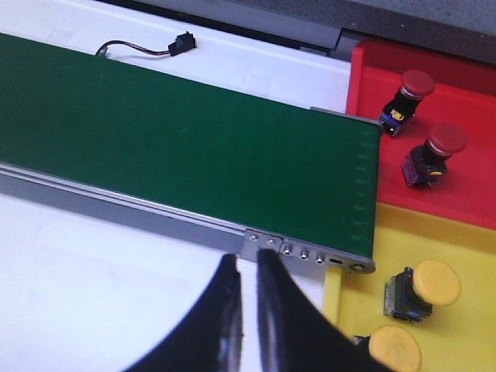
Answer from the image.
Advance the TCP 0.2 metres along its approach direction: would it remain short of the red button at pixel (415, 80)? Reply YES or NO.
YES
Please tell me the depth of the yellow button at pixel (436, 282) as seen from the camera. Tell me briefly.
Close to 0.310 metres.
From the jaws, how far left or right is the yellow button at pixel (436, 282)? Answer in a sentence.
That's 0.150 metres right.
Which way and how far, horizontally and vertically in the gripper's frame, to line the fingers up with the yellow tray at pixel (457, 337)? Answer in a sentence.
The gripper should go 0.196 metres right and 0.198 metres down.
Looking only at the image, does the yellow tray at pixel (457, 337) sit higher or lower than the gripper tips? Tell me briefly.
The yellow tray at pixel (457, 337) is lower in the image.
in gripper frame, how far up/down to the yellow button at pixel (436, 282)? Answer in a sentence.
You'd move 0.118 metres down.
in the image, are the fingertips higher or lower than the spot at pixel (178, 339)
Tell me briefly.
The fingertips are higher in the image.
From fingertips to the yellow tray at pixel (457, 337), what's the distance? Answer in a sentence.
I estimate 0.337 metres.
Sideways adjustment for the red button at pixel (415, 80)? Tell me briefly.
Something like 0.185 metres right.
